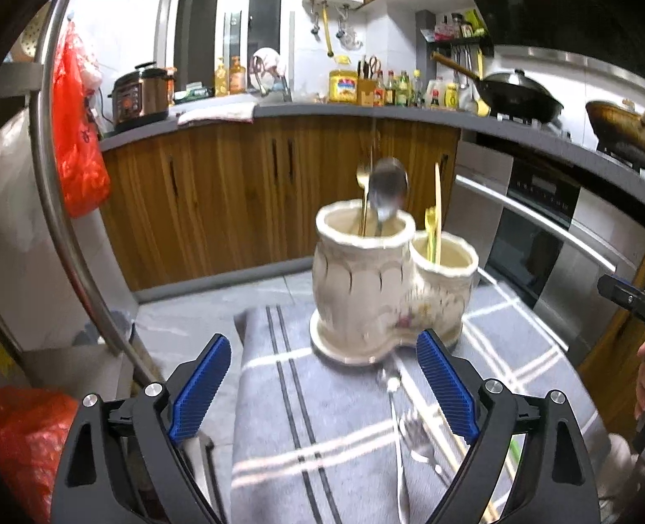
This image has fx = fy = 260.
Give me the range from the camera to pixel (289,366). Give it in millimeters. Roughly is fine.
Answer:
Depth: 265 mm.
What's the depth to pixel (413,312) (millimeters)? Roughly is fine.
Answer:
Depth: 232 mm.
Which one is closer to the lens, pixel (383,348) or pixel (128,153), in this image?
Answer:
Pixel (383,348), I think.
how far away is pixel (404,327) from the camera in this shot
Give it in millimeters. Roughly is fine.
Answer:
Estimated at 247 mm.
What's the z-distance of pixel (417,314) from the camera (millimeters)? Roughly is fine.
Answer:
Approximately 235 mm.
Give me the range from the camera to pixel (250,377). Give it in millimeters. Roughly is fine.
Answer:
251 mm.
